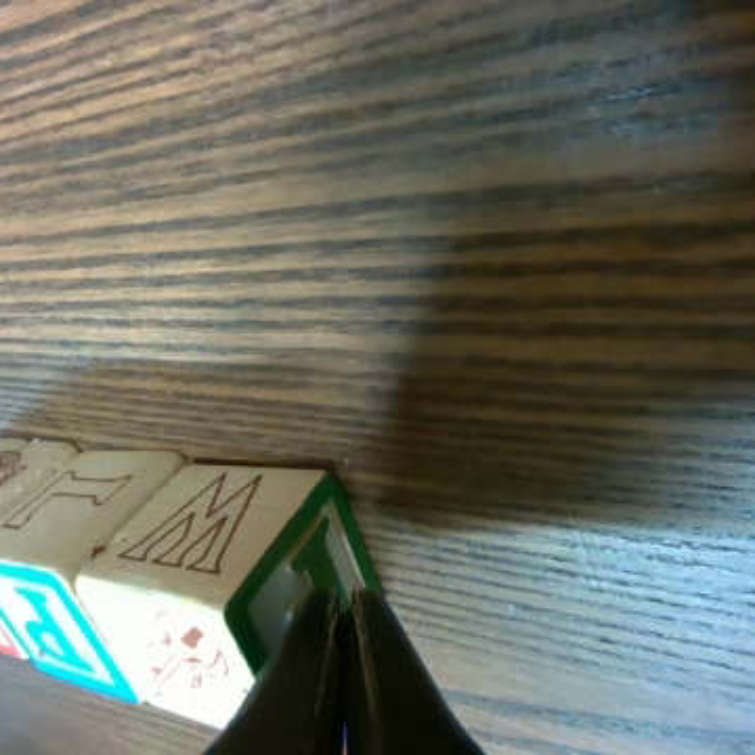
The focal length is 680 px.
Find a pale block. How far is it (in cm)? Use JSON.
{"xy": [24, 558], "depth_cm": 10.5}
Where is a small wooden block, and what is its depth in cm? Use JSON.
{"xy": [244, 535], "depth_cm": 9.7}
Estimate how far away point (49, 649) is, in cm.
11.7
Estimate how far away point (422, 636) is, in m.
0.117
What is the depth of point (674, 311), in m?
0.069
